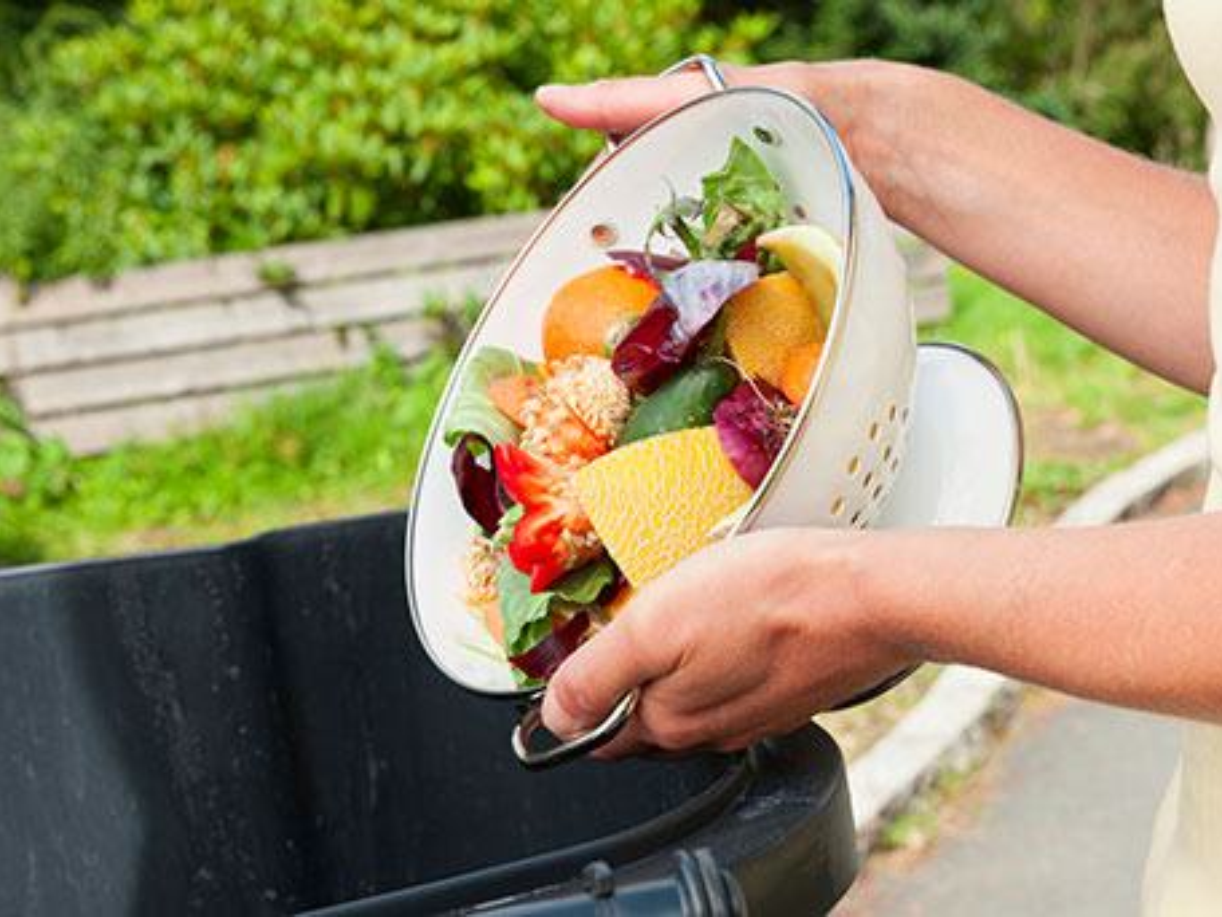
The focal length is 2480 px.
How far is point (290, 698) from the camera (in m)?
1.114
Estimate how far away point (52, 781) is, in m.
1.072
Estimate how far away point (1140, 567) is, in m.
0.739
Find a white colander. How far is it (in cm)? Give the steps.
Position in the image: (617, 218)
Opposite edges: (435, 658), (848, 159)
Size in pixels = √((848 - 435)² + (658 - 159)²) = 648 px
Actual size ≈ 24.0 cm
Distance from the camera = focal length × actual size / size in pixels = 2480 × 24.0 / 648 = 91.9 cm
